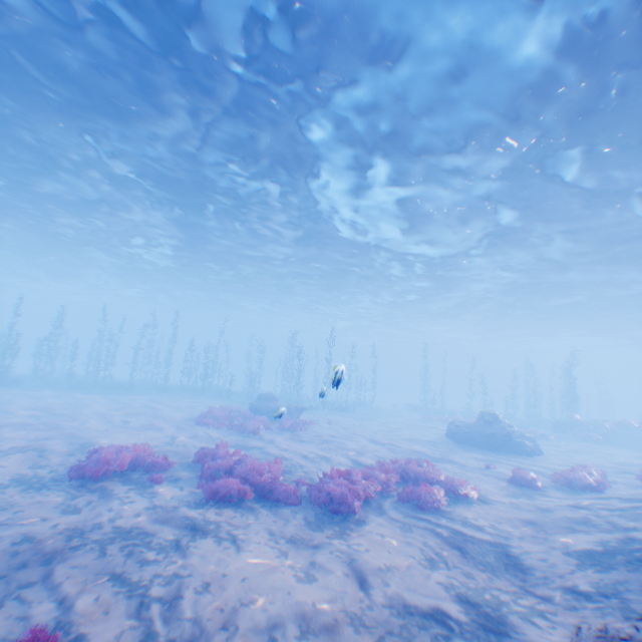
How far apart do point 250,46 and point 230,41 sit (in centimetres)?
58

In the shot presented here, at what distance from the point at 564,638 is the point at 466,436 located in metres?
16.7

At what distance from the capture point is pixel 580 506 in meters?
9.13

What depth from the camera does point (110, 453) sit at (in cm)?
896

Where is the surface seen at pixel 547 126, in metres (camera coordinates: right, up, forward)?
(7.96, 6.83, 11.29)

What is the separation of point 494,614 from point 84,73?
17910mm

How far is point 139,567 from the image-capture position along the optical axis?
530 cm

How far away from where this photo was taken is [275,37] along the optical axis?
9172 mm

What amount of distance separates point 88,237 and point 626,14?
108 ft

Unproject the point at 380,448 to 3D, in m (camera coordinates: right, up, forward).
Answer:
(2.98, -6.39, 16.05)

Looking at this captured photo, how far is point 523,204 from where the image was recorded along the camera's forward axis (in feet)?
52.6

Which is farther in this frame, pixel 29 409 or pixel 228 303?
pixel 228 303

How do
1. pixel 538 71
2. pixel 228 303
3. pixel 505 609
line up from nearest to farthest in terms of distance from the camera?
pixel 505 609
pixel 538 71
pixel 228 303

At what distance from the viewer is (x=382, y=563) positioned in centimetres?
608

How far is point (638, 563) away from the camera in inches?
220

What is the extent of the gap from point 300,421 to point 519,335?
4768 cm

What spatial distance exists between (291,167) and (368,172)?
3585mm

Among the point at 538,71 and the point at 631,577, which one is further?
the point at 538,71

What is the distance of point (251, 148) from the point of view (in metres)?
14.0

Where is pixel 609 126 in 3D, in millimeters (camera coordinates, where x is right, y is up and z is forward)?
(9918, 6675, 11039)

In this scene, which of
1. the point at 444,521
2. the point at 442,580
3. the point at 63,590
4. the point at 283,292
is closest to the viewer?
the point at 63,590

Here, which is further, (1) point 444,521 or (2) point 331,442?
(2) point 331,442

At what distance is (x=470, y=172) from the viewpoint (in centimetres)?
1405
